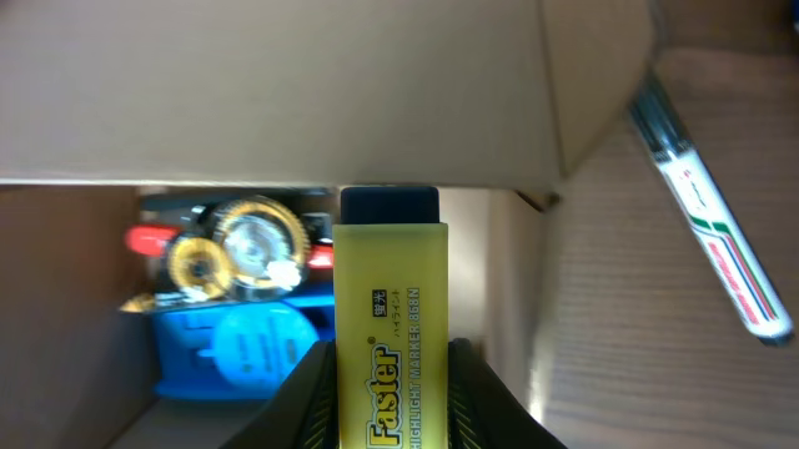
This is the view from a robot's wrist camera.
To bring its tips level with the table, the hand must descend 109 millimeters.
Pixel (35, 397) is 71 millimeters above the table.
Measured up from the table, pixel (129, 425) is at 32 millimeters.
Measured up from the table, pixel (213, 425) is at 22 millimeters.
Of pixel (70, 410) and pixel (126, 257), pixel (126, 257) is lower.
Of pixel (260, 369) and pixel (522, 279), pixel (260, 369) is higher.
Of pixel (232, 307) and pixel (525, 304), pixel (525, 304) is lower.
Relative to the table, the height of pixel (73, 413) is 58 millimeters.
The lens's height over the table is 194 millimeters.
